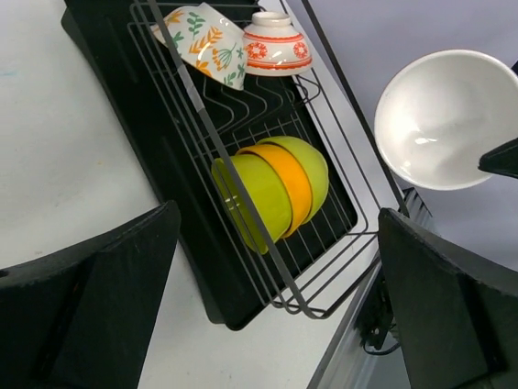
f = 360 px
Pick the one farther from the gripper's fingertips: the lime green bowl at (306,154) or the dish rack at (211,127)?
the lime green bowl
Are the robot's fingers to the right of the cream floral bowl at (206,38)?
yes
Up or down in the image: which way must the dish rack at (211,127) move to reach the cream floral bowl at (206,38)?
up
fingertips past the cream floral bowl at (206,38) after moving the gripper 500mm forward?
yes
